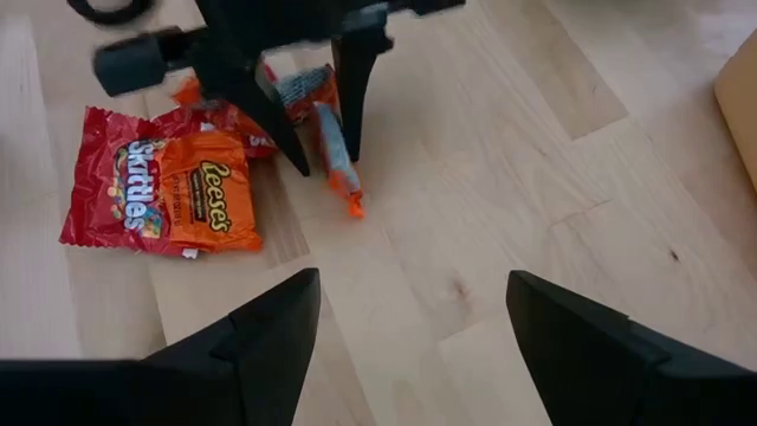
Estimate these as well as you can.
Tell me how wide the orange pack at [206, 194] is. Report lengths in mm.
48 mm
